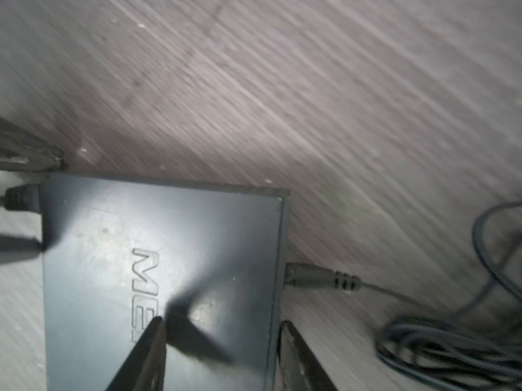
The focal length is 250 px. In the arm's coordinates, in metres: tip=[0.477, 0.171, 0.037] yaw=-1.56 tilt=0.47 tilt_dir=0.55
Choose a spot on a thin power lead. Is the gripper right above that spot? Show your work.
Thin power lead: at (322, 279)
Spot straight below the gripper: (226, 332)
Error right in the picture ≈ 0.035 m
Error up in the picture ≈ 0.019 m
Picture right, in the arm's axes = (cos(yaw), sin(yaw)) = (cos(-1.56), sin(-1.56)) = (0.011, -1.000)
Picture up, in the arm's axes = (-sin(yaw), cos(yaw)) = (1.000, 0.011)
Move = error right × picture right + error up × picture up = 0.035 × (0.011, -1.000) + 0.019 × (1.000, 0.011) = (0.019, -0.035) m
Goal = tip + move = (0.477, 0.171) + (0.019, -0.035) = (0.496, 0.136) m
Distance to move = √(0.019² + (-0.035)²) = 0.040 m
Lined up (within 0.02 m)? 0.040 ≥ 0.02, so no
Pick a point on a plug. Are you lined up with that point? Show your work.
Plug: at (22, 198)
Spot straight below the gripper: (226, 332)
Error right in the picture ≈ -0.096 m
Error up in the picture ≈ 0.047 m
Picture right, in the arm's axes = (cos(yaw), sin(yaw)) = (cos(-1.56), sin(-1.56)) = (0.011, -1.000)
Picture up, in the arm's axes = (-sin(yaw), cos(yaw)) = (1.000, 0.011)
Move = error right × picture right + error up × picture up = -0.096 × (0.011, -1.000) + 0.047 × (1.000, 0.011) = (0.046, 0.097) m
Goal = tip + move = (0.477, 0.171) + (0.046, 0.097) = (0.523, 0.268) m
Distance to move = √(0.046² + 0.097²) = 0.107 m
Lined up (within 0.02 m)? 0.107 ≥ 0.02, so no
